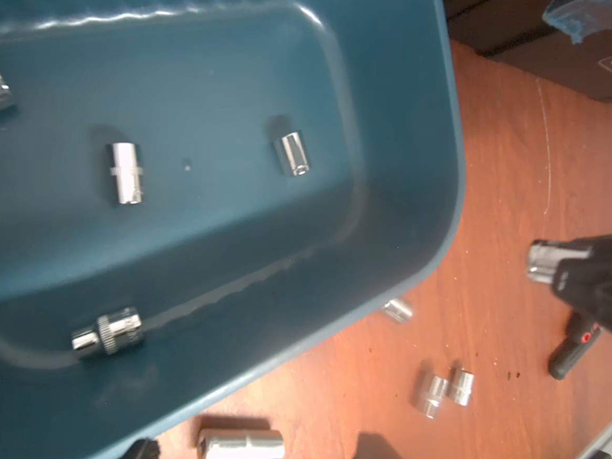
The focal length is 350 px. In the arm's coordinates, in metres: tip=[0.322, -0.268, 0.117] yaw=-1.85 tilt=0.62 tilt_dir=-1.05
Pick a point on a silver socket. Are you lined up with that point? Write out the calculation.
Silver socket: at (225, 447)
Going straight down, the gripper lands at: (220, 392)
Error right in the image ≈ 0.021 m
Error up in the image ≈ -0.053 m
Image right, in the arm's axes = (cos(yaw), sin(yaw)) = (cos(-1.85), sin(-1.85)) = (-0.276, -0.961)
Image up, in the arm's axes = (-sin(yaw), cos(yaw)) = (0.961, -0.276)
Move = error right × image right + error up × image up = 0.021 × (-0.276, -0.961) + (-0.053) × (0.961, -0.276) = (-0.057, -0.006) m
Target = tip + move = (0.322, -0.268) + (-0.057, -0.006) = (0.265, -0.274) m
Length of the move = √((-0.057)² + (-0.006)²) = 0.057 m
Lined up (within 0.02 m)? 0.057 ≥ 0.02, so no
